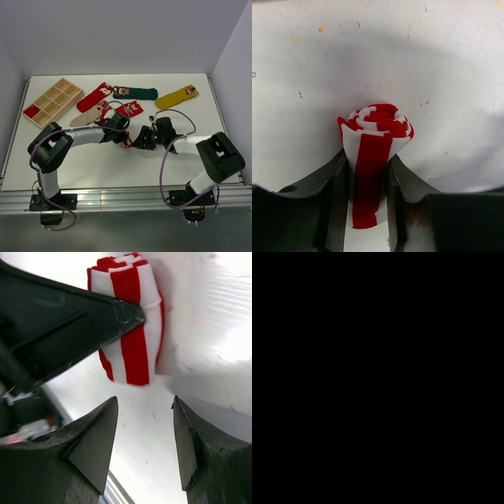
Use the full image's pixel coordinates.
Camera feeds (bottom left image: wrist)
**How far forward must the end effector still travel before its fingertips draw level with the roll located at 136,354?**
about 21 mm

